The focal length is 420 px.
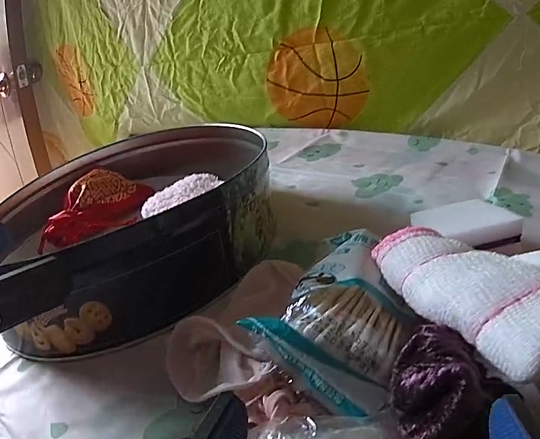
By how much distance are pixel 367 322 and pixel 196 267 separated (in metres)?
0.11

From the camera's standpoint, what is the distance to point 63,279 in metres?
0.20

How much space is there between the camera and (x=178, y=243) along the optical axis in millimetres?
224

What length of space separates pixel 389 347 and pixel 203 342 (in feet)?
0.29

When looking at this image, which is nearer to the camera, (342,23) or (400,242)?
(400,242)

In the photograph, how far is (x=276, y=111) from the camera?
1.892ft

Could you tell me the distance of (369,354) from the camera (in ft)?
0.51

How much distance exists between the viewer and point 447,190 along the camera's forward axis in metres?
0.34

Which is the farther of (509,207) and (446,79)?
(446,79)

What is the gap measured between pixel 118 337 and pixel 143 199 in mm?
203

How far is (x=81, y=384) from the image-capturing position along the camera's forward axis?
0.667 ft

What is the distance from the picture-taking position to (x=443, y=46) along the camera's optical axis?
0.41 meters

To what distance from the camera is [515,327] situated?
11.6 centimetres

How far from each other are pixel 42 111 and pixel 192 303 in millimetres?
917

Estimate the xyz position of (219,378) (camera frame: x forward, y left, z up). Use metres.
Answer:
(0.174, 0.025, -0.069)

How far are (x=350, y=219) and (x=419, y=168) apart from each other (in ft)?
0.44

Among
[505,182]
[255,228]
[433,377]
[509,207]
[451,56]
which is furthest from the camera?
[451,56]

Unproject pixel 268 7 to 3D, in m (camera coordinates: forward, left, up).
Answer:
(0.494, 0.016, 0.278)

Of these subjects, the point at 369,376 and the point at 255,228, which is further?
the point at 255,228

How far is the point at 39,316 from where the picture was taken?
212 millimetres

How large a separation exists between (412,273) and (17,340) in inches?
9.46

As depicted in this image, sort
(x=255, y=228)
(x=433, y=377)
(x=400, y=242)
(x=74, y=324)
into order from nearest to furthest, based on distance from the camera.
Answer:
(x=433, y=377), (x=400, y=242), (x=74, y=324), (x=255, y=228)

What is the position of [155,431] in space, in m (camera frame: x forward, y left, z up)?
(0.168, 0.057, -0.092)
